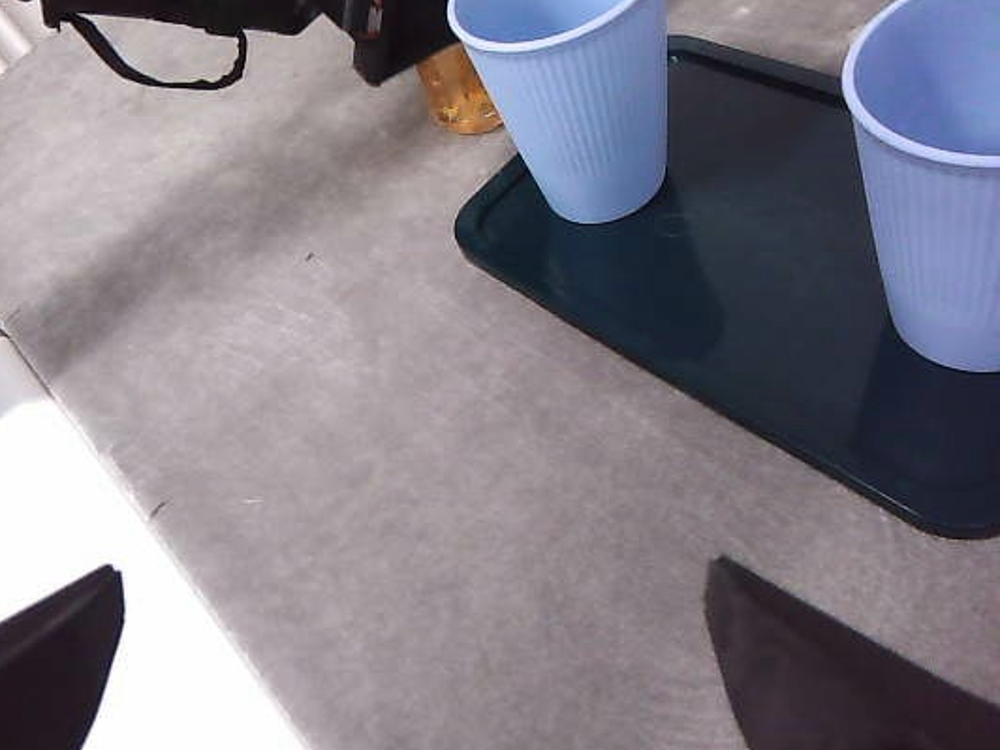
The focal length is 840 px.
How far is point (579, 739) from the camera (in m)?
0.27
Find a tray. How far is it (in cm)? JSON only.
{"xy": [737, 331], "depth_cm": 33.0}
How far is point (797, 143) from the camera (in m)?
0.37
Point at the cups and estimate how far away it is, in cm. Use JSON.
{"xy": [572, 78], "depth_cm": 31.2}
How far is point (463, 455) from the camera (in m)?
0.35
